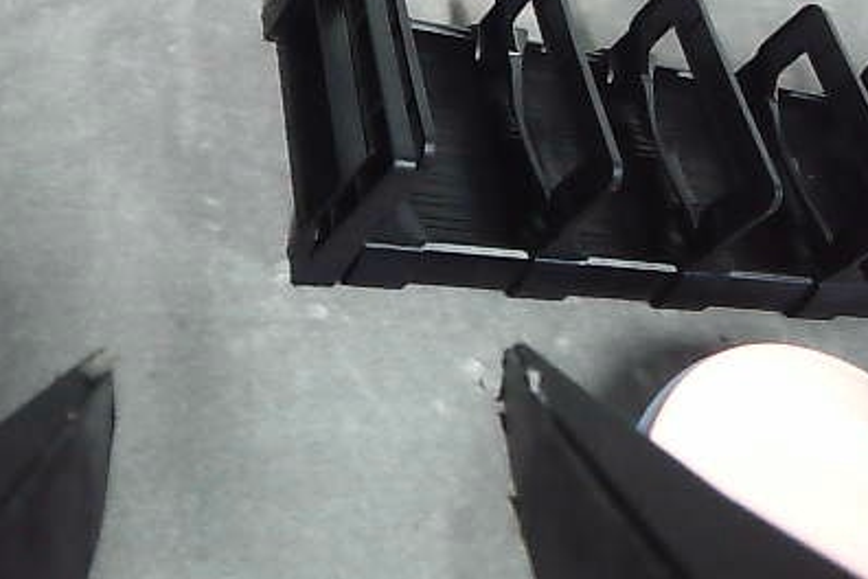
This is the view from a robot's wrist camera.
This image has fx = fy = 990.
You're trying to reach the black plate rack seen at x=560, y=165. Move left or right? right
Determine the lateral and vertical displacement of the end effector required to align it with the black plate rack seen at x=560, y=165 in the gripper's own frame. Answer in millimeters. 91 mm right; 67 mm down
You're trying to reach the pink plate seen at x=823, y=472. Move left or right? right
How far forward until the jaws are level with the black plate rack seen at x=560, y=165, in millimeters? 238 mm
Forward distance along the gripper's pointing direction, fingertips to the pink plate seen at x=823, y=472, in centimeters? 20.1 cm
